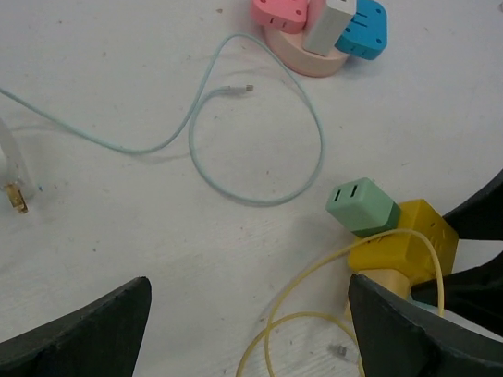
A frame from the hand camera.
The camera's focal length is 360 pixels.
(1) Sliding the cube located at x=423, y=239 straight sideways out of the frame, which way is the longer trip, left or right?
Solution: left
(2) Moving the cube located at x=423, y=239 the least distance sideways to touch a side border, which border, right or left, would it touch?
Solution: right
